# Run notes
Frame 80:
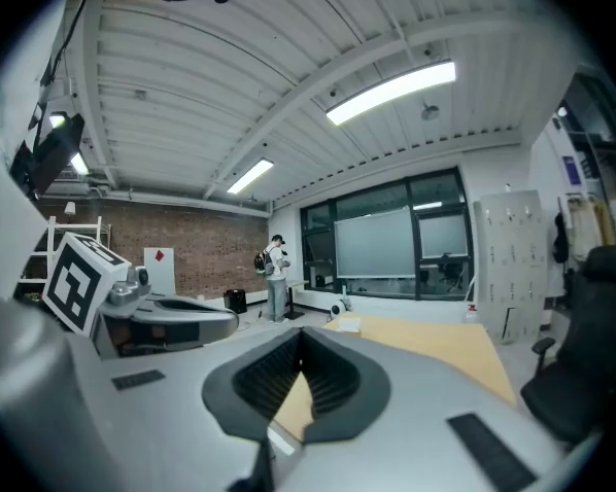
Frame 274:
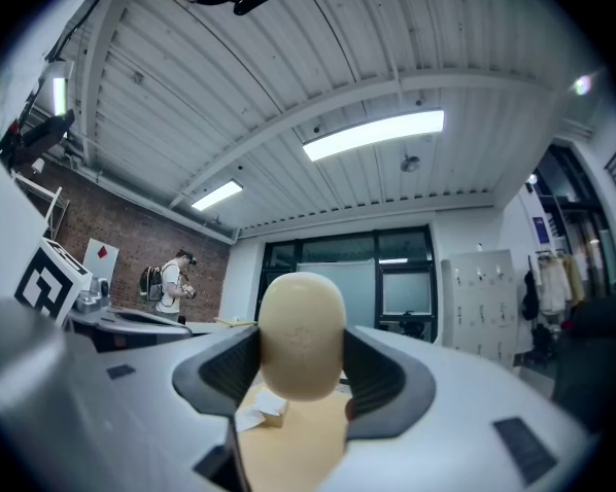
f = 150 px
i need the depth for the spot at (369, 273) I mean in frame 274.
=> 2.54 m
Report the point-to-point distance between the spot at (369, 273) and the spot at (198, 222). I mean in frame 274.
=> 3.77 m
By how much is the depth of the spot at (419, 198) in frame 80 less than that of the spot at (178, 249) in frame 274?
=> 0.42 m
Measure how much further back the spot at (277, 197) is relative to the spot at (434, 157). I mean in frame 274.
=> 1.10 m
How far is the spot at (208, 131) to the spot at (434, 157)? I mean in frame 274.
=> 2.59 m
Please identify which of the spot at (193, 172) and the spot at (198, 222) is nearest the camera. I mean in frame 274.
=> the spot at (193, 172)
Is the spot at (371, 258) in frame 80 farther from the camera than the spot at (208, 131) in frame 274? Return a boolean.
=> true
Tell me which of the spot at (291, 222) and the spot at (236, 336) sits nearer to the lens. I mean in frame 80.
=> the spot at (236, 336)
